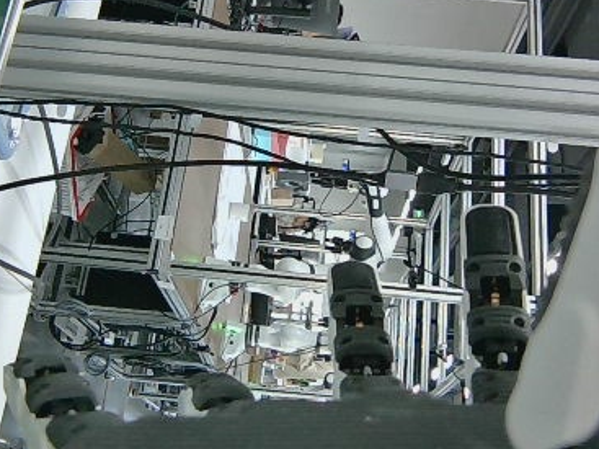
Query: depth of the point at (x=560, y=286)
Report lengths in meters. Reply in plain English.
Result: The point at (x=560, y=286) lies at roughly 0.093 m from the camera.
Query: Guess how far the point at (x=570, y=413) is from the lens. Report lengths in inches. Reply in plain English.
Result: The distance from the camera to the point at (x=570, y=413) is 3.4 in.
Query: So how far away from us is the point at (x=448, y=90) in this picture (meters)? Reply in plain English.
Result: The point at (x=448, y=90) has a depth from the camera of 0.549 m.
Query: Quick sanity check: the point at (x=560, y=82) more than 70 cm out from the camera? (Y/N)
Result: N
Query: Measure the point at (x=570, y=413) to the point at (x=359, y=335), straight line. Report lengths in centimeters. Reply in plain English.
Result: As the crow flies, the point at (x=570, y=413) to the point at (x=359, y=335) is 13.3 cm.
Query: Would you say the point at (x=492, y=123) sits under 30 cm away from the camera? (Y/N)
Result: N
